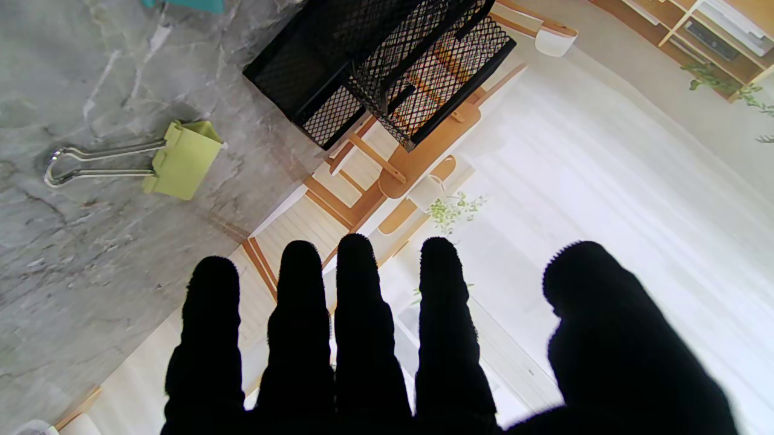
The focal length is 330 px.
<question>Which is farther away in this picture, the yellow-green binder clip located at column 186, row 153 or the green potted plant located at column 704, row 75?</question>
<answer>green potted plant</answer>
